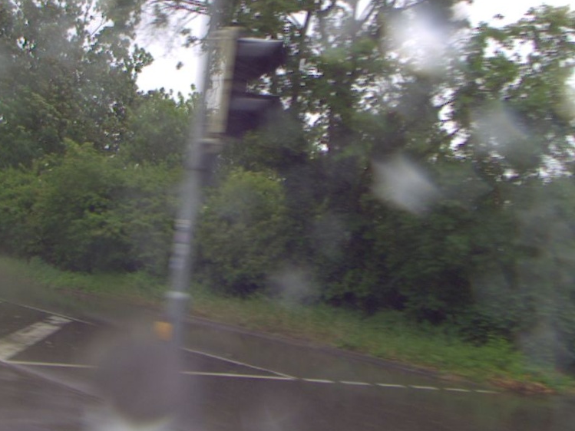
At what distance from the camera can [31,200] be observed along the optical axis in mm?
28070

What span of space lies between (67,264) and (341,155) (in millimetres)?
12423

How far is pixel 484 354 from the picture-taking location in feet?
48.9

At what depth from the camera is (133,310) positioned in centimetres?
2088

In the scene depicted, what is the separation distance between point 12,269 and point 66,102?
13.5 meters

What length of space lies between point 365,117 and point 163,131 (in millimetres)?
17819

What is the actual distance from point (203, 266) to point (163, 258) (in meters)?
2.13

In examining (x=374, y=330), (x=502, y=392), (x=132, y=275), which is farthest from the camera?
(x=132, y=275)

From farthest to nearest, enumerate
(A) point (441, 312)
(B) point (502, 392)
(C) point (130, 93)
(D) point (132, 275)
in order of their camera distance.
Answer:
(C) point (130, 93) > (D) point (132, 275) > (A) point (441, 312) > (B) point (502, 392)

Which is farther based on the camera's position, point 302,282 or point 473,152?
point 302,282

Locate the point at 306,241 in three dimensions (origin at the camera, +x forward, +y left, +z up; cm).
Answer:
(1952, -45, -64)

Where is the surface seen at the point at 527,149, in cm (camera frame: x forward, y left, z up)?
(1499, -442, 117)

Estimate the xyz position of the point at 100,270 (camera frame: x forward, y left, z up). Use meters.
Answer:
(24.89, 6.32, -1.77)

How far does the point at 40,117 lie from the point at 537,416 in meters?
26.9

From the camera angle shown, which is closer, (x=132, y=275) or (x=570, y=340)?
(x=570, y=340)

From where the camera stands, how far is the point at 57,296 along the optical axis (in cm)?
2349

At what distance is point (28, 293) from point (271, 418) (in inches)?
410

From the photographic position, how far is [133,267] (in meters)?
24.5

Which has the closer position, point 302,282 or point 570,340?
point 570,340

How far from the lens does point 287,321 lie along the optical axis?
17.3 metres

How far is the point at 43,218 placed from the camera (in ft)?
81.6

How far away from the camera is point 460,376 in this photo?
1446 cm

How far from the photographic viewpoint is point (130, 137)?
39.0 m
